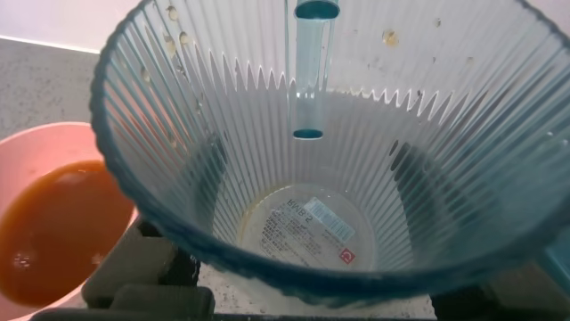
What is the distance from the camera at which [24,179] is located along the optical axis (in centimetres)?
23.4

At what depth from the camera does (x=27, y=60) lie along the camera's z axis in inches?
14.36

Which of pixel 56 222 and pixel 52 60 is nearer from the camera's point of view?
pixel 56 222

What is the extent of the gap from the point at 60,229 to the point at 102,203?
1.46 inches

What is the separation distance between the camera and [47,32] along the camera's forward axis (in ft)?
1.171

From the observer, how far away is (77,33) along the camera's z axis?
0.348 m

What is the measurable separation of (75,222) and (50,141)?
6.9 centimetres

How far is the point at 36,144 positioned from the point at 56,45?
8.83 inches

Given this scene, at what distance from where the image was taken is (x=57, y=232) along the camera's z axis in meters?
0.237

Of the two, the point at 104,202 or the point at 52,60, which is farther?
the point at 52,60

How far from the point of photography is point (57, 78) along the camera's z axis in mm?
348

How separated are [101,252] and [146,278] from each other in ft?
0.661

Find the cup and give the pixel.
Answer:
[321, 169]

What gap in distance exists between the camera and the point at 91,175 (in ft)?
0.828

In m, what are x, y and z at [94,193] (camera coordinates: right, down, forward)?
(-0.164, 0.026, 0.250)

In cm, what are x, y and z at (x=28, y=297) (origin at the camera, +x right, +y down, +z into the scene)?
(-18.4, 9.6, 20.7)

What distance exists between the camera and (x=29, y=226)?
23.4 cm

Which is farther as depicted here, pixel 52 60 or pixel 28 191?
pixel 52 60
